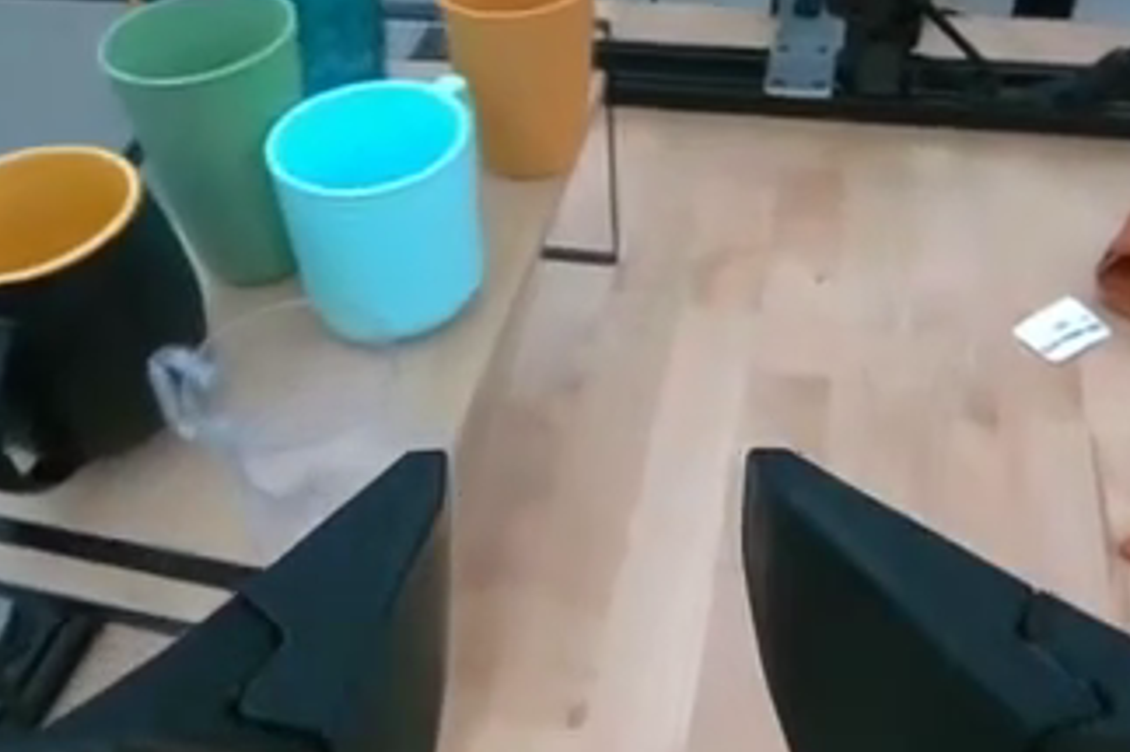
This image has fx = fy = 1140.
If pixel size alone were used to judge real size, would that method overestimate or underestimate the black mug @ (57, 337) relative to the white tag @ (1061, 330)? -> overestimate
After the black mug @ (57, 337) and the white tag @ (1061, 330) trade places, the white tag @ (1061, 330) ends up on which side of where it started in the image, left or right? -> left
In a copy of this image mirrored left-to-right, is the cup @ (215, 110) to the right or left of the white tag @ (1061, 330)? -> right
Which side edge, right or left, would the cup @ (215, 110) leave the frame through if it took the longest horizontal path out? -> right
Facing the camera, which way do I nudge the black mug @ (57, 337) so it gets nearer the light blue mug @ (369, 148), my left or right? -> left
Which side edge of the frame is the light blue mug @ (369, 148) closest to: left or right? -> left
